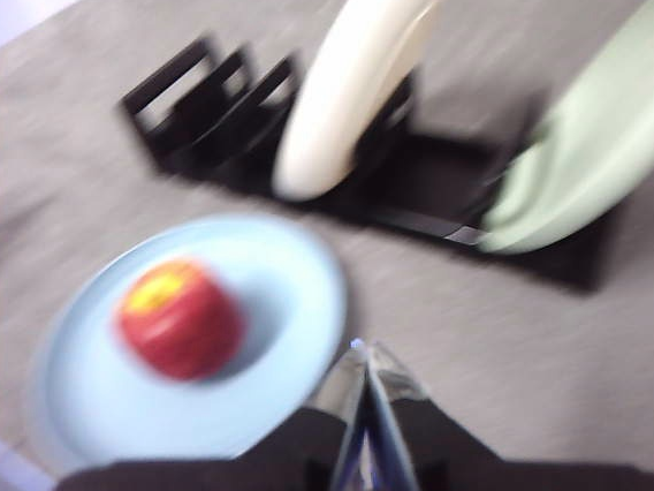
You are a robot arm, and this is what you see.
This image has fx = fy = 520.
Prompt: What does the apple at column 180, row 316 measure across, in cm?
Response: 7.2 centimeters.

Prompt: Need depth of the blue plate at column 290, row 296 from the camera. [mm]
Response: 366 millimeters.

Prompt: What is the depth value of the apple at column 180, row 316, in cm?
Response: 28.5 centimeters.

